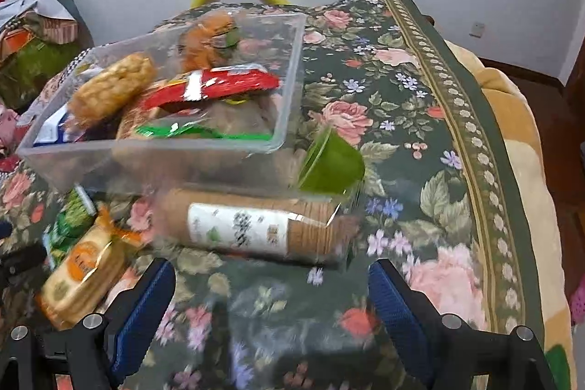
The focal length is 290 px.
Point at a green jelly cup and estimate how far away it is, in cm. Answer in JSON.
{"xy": [333, 166], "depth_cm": 16.7}
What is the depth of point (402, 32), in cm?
33.4
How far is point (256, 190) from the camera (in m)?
0.165
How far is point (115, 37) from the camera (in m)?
1.284
